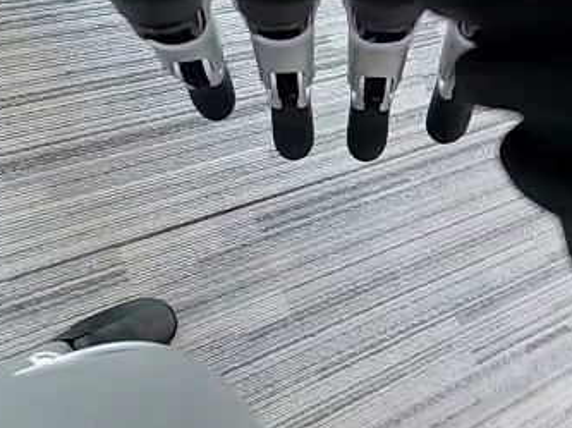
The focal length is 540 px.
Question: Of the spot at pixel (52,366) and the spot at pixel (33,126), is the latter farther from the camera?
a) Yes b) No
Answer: a

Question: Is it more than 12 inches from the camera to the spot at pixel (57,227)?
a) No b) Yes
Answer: b

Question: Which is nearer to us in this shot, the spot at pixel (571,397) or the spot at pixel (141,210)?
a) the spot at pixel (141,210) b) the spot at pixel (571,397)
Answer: a

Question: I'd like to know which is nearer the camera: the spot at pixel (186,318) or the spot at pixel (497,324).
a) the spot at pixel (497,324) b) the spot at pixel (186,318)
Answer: b

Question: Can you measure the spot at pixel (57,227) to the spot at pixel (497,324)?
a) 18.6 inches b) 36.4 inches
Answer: a

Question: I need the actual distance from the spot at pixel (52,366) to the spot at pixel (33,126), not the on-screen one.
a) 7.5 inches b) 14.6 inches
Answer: b

